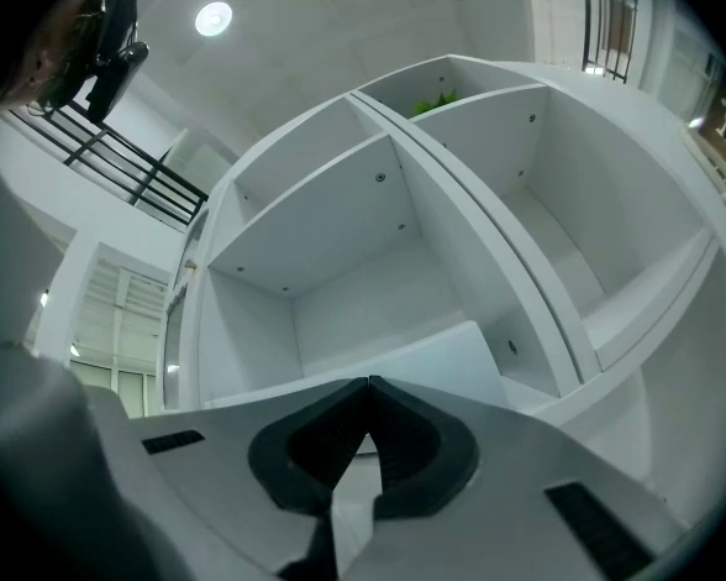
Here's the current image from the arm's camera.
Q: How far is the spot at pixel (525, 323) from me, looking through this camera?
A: about 9.7 cm
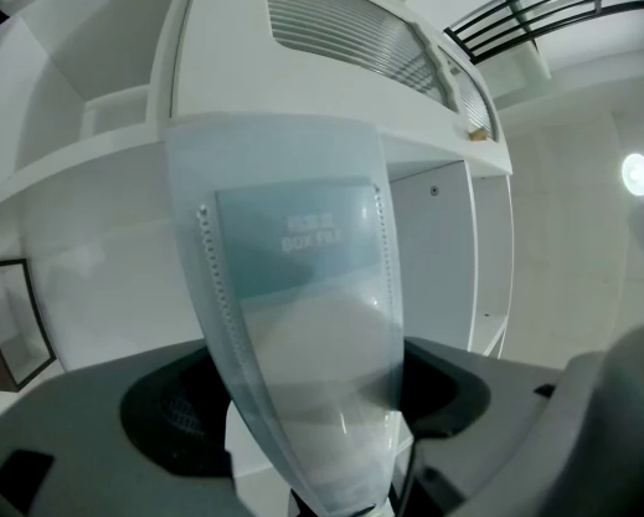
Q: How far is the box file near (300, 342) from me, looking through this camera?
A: about 7.6 cm
